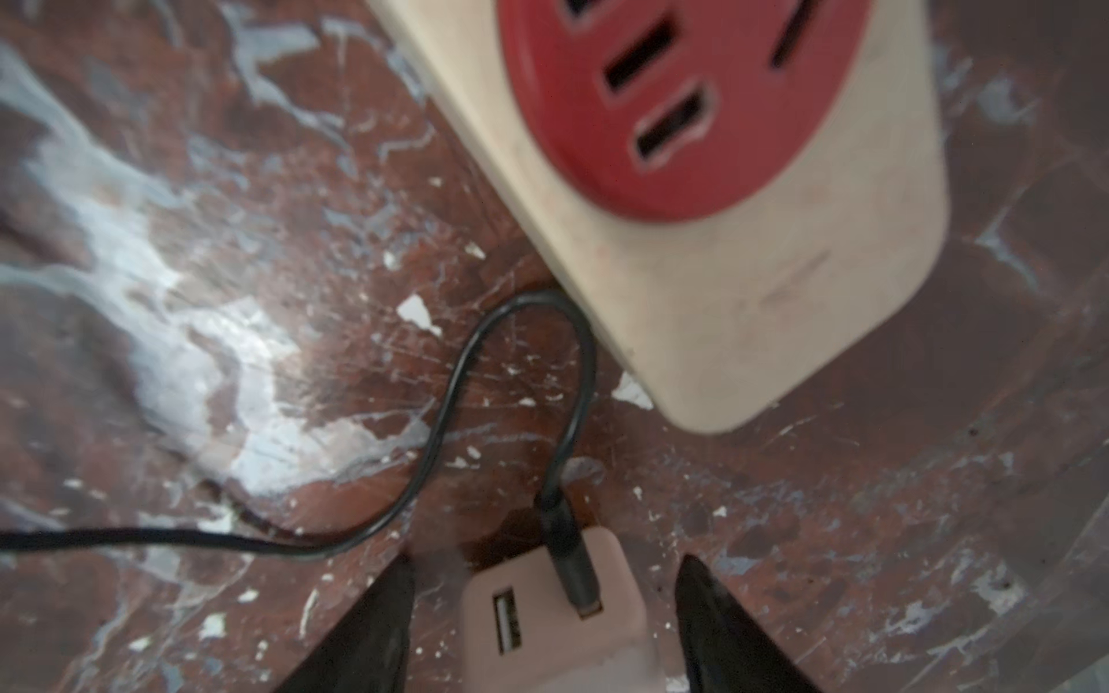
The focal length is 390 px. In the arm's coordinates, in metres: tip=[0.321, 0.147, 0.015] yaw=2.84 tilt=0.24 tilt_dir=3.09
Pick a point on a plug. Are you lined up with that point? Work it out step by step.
Plug: pixel (533, 648)
Going straight down, the gripper lands at: (544, 572)
Gap right in the picture ~ -0.005 m
Gap up in the picture ~ -0.001 m
Picture right, in the arm's axes = (cos(yaw), sin(yaw)) = (cos(2.84), sin(2.84)) = (-0.955, 0.297)
Picture up, in the arm's axes = (-sin(yaw), cos(yaw)) = (-0.297, -0.955)
Move = gap right * picture right + gap up * picture up = -0.005 * (-0.955, 0.297) + (-0.001) * (-0.297, -0.955) = (0.005, -0.001) m
New position = tip + move = (0.321, 0.147) + (0.005, -0.001) = (0.326, 0.146) m
Length of the move = sqrt(0.005**2 + (-0.001)**2) = 0.005 m
Lined up (within 0.02 m)? 0.005 < 0.02, so yes
